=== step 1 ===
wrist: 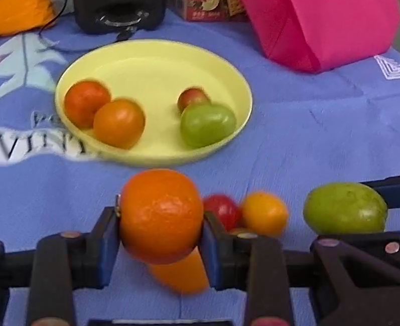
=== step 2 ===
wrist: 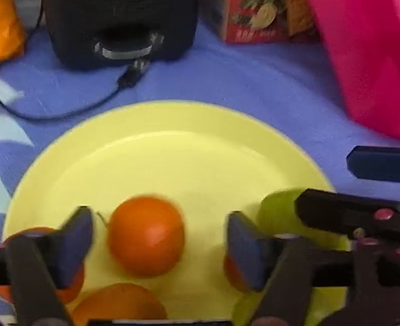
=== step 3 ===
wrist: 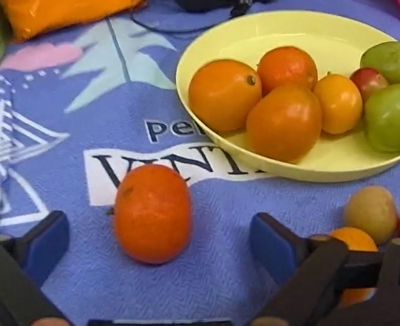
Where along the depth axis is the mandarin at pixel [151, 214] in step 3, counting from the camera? The distance from the camera to the mandarin at pixel [151, 214] in step 3 is 14.4 cm.
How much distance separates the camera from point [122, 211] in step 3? From the look of it, point [122, 211] in step 3 is 14.7 cm from the camera.
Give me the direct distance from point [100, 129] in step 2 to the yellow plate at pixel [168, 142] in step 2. Going straight from point [100, 129] in step 2 to the yellow plate at pixel [168, 142] in step 2 covers 4.7 cm.
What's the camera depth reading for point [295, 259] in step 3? The photo places point [295, 259] in step 3 at a depth of 10.9 cm.
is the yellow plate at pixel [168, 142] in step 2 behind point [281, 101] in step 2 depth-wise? no
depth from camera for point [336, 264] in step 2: The range from the camera to point [336, 264] in step 2 is 9.2 cm.
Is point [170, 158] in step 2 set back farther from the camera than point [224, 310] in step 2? yes
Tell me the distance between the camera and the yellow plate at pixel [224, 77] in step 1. From the look of it, the yellow plate at pixel [224, 77] in step 1 is 39.3 cm from the camera.
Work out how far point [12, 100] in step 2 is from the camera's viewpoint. The distance from the camera to point [12, 100] in step 2 is 26.1 cm.
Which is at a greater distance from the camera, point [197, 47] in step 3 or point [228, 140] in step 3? Of the pair point [197, 47] in step 3 and point [228, 140] in step 3, the one farther out is point [197, 47] in step 3.
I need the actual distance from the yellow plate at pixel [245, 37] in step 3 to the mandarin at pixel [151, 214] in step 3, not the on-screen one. Taking depth into account, the yellow plate at pixel [245, 37] in step 3 and the mandarin at pixel [151, 214] in step 3 are 21.1 cm apart.
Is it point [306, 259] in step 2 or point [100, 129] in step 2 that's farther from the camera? Of the two, point [306, 259] in step 2 and point [100, 129] in step 2, the farther is point [100, 129] in step 2.
